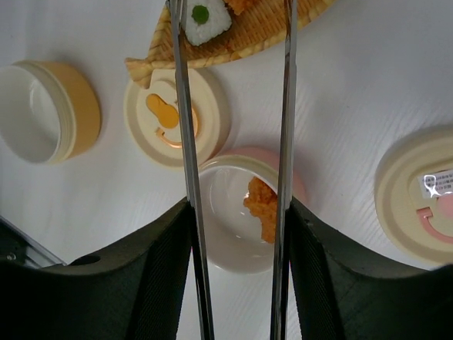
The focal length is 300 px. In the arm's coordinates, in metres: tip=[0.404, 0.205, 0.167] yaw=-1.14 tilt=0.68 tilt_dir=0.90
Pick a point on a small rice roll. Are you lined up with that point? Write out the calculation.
Small rice roll: at (208, 15)
Spot straight below the gripper: (293, 139)
Gap right in the image: about -0.067 m
Gap up in the image: about 0.102 m
Image right, in the arm's axes = (cos(yaw), sin(yaw)) = (cos(-1.14), sin(-1.14)) = (0.418, -0.909)
Image up, in the arm's axes = (-sin(yaw), cos(yaw)) = (0.909, 0.418)
Move = gap right * image right + gap up * image up = -0.067 * (0.418, -0.909) + 0.102 * (0.909, 0.418) = (0.065, 0.104) m
Goal = tip + move = (0.404, 0.205) + (0.065, 0.104) = (0.469, 0.309) m
Length of the move = sqrt(0.065^2 + 0.104^2) = 0.123 m
Lined up (within 0.02 m)? 0.123 >= 0.02, so no
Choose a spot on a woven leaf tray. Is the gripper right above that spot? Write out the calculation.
Woven leaf tray: at (259, 28)
Spot straight below the gripper: (293, 139)
Gap right in the image: about -0.030 m
Gap up in the image: about 0.094 m
Image right, in the arm's axes = (cos(yaw), sin(yaw)) = (cos(-1.14), sin(-1.14)) = (0.418, -0.909)
Image up, in the arm's axes = (-sin(yaw), cos(yaw)) = (0.909, 0.418)
Move = gap right * image right + gap up * image up = -0.030 * (0.418, -0.909) + 0.094 * (0.909, 0.418) = (0.073, 0.067) m
Goal = tip + move = (0.404, 0.205) + (0.073, 0.067) = (0.477, 0.272) m
Length of the move = sqrt(0.073^2 + 0.067^2) = 0.099 m
Lined up (within 0.02 m)? 0.099 >= 0.02, so no
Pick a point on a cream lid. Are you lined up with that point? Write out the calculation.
Cream lid: at (434, 191)
Spot straight below the gripper: (293, 139)
Gap right in the image: about 0.118 m
Gap up in the image: about -0.029 m
Image right, in the arm's axes = (cos(yaw), sin(yaw)) = (cos(-1.14), sin(-1.14)) = (0.418, -0.909)
Image up, in the arm's axes = (-sin(yaw), cos(yaw)) = (0.909, 0.418)
Move = gap right * image right + gap up * image up = 0.118 * (0.418, -0.909) + (-0.029) * (0.909, 0.418) = (0.023, -0.119) m
Goal = tip + move = (0.404, 0.205) + (0.023, -0.119) = (0.427, 0.086) m
Length of the move = sqrt(0.023^2 + (-0.119)^2) = 0.121 m
Lined up (within 0.02 m)? 0.121 >= 0.02, so no
